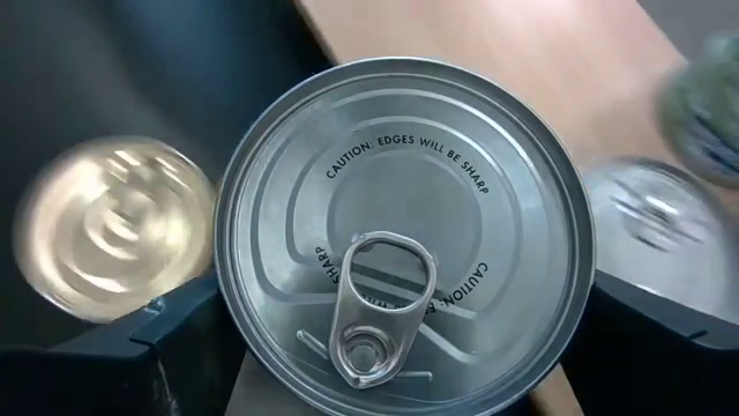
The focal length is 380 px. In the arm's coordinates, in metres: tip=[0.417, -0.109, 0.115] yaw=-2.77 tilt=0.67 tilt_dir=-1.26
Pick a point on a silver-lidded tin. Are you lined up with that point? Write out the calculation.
Silver-lidded tin: pixel (402, 236)
Going straight down, the gripper lands at: (404, 272)
Gap right in the picture ≈ -0.005 m
Gap up in the picture ≈ 0.003 m
Picture right, in the arm's axes = (cos(yaw), sin(yaw)) = (cos(-2.77), sin(-2.77)) = (-0.932, -0.363)
Picture up, in the arm's axes = (-sin(yaw), cos(yaw)) = (0.363, -0.932)
Move = gap right × picture right + gap up × picture up = -0.005 × (-0.932, -0.363) + 0.003 × (0.363, -0.932) = (0.006, -0.001) m
New position = tip + move = (0.417, -0.109) + (0.006, -0.001) = (0.423, -0.110) m
Distance to move = √(0.006² + (-0.001)²) = 0.006 m
Lined up (within 0.02 m)? 0.006 < 0.02, so yes
